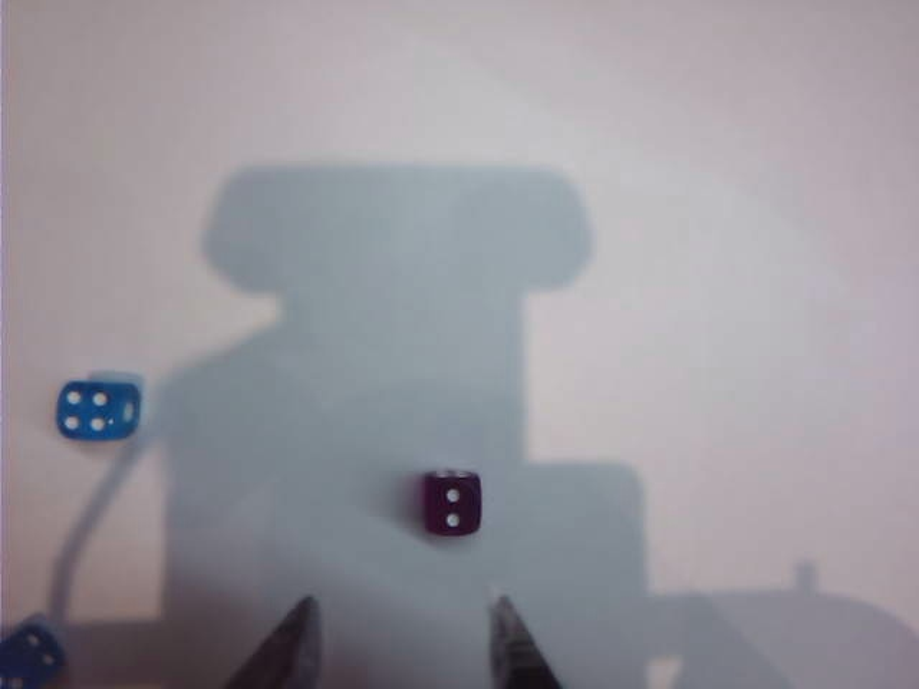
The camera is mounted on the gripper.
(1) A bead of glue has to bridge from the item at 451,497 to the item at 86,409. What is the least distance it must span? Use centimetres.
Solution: about 5.9 centimeters
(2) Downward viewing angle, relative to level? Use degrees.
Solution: about 85°
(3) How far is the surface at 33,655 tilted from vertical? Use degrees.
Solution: about 40°
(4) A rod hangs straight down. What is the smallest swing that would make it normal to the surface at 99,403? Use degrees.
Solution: about 13°
